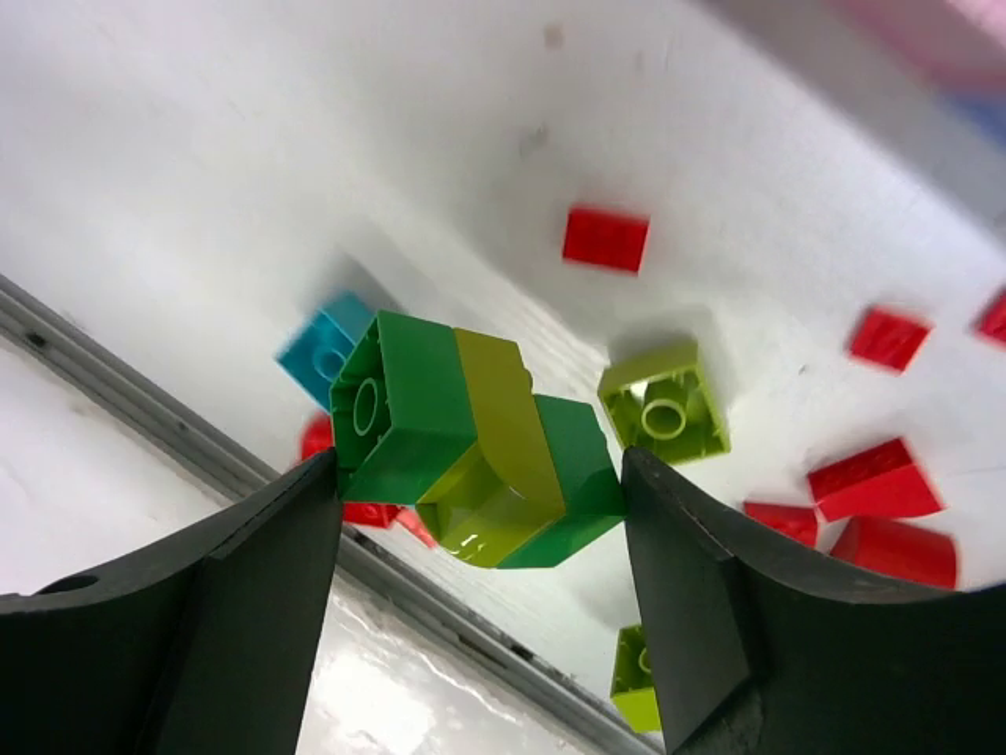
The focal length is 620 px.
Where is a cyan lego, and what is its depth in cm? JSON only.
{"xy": [316, 354], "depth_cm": 21.7}
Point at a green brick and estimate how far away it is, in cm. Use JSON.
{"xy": [676, 423], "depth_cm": 19.1}
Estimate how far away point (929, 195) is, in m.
0.163
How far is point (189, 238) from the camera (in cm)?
23.3
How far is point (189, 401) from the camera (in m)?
0.271
